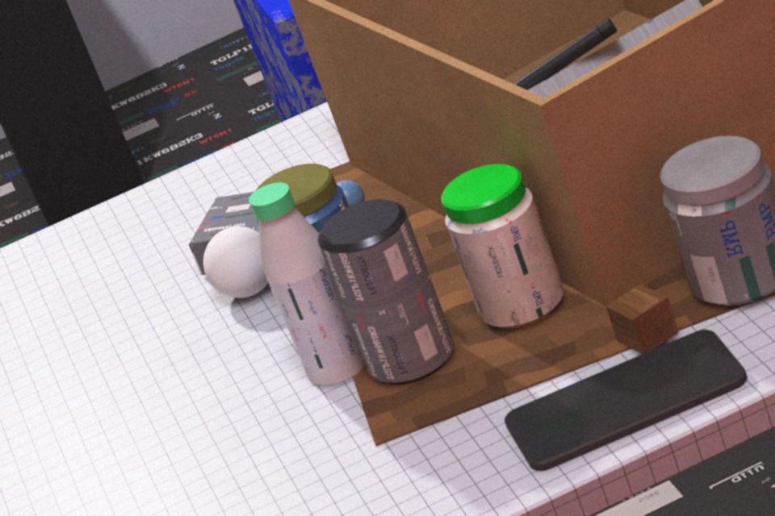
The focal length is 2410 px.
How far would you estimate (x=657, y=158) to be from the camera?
1716 millimetres

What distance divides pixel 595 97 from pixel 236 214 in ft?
1.363

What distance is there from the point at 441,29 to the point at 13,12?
212.6 cm

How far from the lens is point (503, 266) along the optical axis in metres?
1.718

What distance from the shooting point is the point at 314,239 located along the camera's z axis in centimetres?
172.5

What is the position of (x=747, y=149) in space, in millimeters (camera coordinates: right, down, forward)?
(247, -75, 1659)

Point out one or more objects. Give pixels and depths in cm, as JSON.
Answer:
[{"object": "ball", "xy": [235, 263], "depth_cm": 189.2}, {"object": "can", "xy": [386, 291], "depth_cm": 169.2}]

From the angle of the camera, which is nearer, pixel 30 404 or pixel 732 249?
pixel 732 249

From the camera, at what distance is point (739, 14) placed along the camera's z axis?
1.714 meters

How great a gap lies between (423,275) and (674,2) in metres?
0.474

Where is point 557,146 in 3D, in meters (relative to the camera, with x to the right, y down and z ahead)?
(0.118, -0.077, 1.672)

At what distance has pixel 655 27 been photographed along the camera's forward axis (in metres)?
1.918

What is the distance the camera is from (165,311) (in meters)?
1.951

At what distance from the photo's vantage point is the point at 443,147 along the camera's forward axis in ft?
6.086

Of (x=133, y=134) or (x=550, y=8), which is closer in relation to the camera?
(x=550, y=8)

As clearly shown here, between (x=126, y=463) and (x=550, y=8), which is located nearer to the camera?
(x=126, y=463)

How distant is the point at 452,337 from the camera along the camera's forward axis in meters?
1.751

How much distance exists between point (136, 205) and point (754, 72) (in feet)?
2.094
